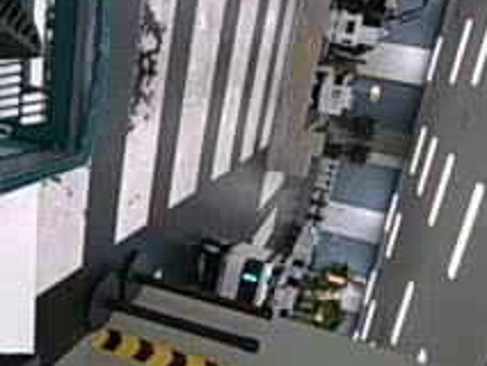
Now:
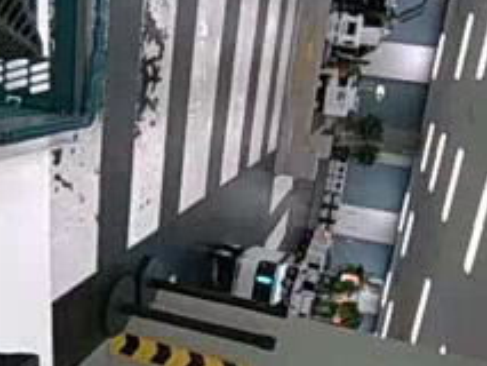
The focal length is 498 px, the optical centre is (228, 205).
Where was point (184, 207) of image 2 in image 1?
[173, 202]
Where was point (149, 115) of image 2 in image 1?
[144, 109]
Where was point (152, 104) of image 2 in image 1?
[146, 98]
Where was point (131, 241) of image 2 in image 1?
[118, 235]
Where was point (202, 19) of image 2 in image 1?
[202, 12]
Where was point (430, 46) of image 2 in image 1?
[427, 49]
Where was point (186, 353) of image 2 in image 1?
[168, 351]
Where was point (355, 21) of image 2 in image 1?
[354, 20]
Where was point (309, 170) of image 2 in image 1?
[301, 167]
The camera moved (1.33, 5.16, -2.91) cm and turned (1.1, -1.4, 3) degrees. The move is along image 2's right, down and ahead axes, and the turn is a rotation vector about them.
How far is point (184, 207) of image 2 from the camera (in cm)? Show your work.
In image 1: (173, 202)
Lens distortion: small
Corrected for the turn = (173, 202) rotated by (-1.1, 1.4, -3) degrees = (185, 214)
Parallax in y = 214 - 207 = 7 px, too small to triangulate
Estimated depth ~ 350.1 cm
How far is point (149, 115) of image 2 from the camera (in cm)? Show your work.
In image 1: (144, 109)
Lens distortion: small
Corrected for the turn = (144, 109) rotated by (-1.1, 1.4, -3) degrees = (152, 123)
Parallax in y = 123 - 115 = 8 px, too small to triangulate
Estimated depth ~ 267.6 cm
